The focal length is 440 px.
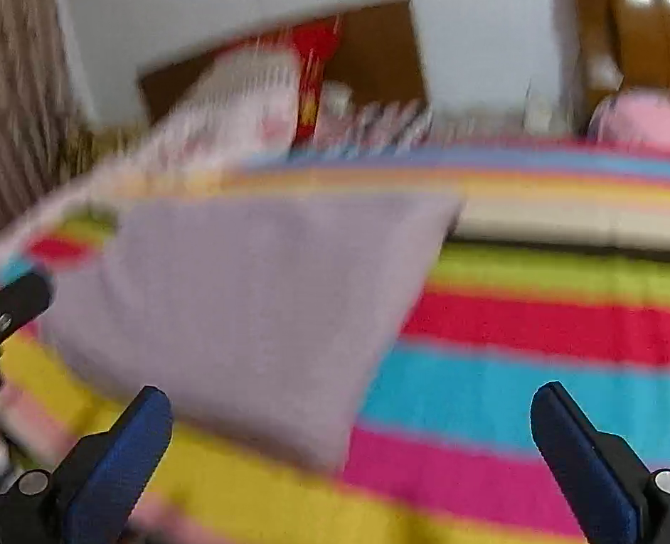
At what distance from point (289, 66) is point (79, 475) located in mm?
1481

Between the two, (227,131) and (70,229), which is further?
(227,131)

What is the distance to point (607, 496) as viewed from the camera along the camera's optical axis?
0.213 feet

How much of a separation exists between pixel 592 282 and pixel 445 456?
176mm

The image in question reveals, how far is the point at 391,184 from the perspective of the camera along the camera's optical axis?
1.707 feet

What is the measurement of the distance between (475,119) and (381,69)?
42.4 centimetres

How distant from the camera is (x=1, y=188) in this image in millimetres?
1642

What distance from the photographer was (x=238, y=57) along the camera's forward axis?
4.824ft

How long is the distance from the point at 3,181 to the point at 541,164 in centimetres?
220.9

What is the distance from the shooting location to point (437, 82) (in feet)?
5.031

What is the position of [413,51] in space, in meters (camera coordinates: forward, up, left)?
(1.480, 0.819, -0.286)

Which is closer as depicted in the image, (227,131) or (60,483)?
(60,483)

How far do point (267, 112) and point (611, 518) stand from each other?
53.87 inches

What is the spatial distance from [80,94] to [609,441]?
2.685m

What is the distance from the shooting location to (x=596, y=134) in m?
1.099

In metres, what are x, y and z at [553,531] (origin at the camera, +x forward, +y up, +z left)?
(0.149, -0.112, -0.093)

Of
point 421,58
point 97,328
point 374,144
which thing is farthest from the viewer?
point 421,58

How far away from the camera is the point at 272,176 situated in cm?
65.3

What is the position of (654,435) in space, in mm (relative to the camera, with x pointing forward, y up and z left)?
(168, -83, -160)

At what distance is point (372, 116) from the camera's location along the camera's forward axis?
1.561 metres

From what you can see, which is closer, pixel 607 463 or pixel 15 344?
pixel 607 463

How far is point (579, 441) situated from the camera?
0.079m

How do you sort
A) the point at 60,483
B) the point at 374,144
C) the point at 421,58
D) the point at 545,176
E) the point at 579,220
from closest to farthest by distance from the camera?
the point at 60,483 → the point at 579,220 → the point at 545,176 → the point at 374,144 → the point at 421,58
